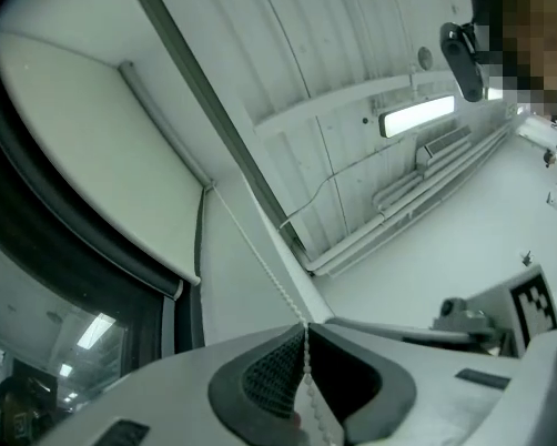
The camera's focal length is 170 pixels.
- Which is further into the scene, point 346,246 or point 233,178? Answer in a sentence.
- Of point 346,246 and point 233,178, the one farther from the camera is point 346,246.
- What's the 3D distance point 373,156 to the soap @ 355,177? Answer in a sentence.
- I can't see the soap here.
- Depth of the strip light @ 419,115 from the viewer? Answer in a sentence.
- The camera depth at the strip light @ 419,115 is 100 cm.
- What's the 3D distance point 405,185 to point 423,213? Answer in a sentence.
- Point 405,185 and point 423,213 are 43 cm apart.
